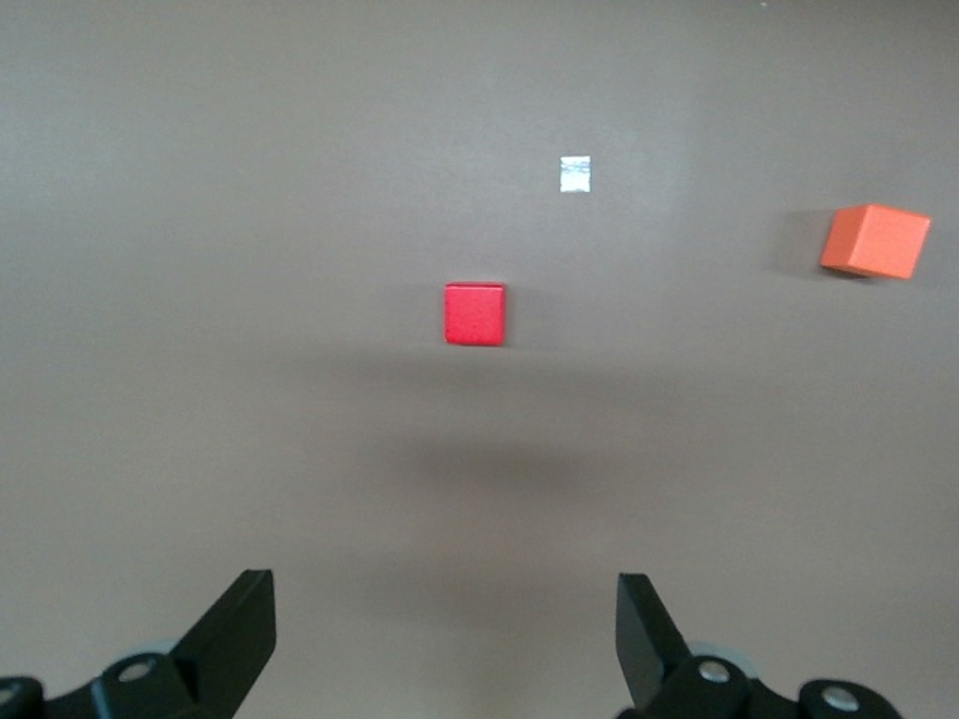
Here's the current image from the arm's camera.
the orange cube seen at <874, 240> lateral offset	right 309 millimetres
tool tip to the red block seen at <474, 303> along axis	317 millimetres
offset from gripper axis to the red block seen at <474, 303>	right 2 millimetres; up 86 millimetres
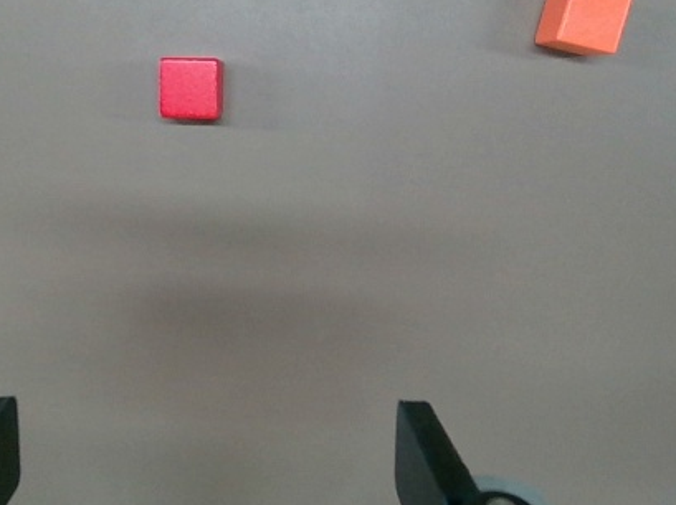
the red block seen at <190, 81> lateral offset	left 38 millimetres
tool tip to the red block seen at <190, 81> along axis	365 millimetres
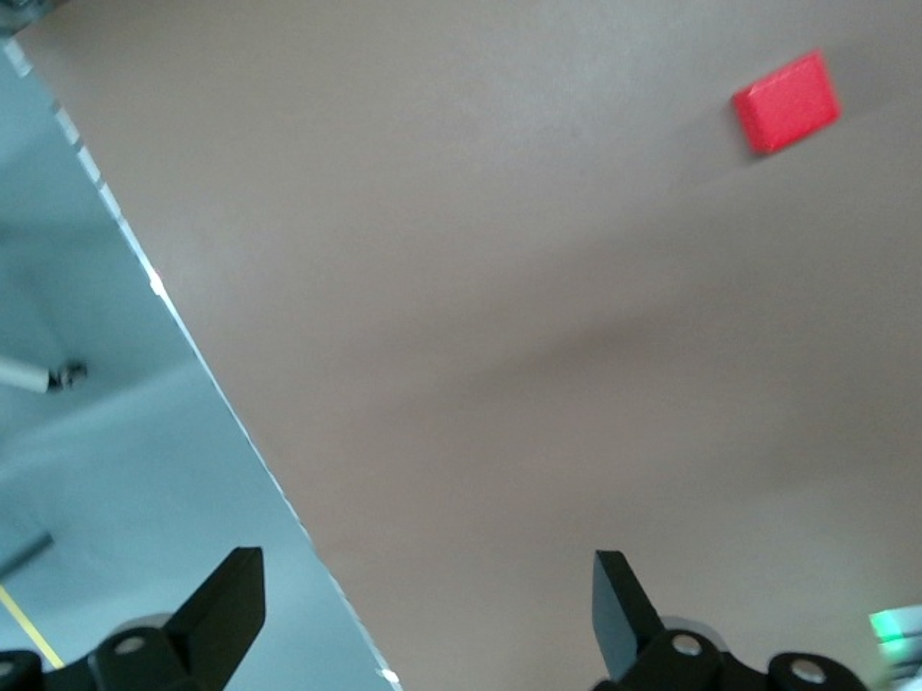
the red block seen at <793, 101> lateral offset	right 240 millimetres
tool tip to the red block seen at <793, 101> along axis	244 millimetres
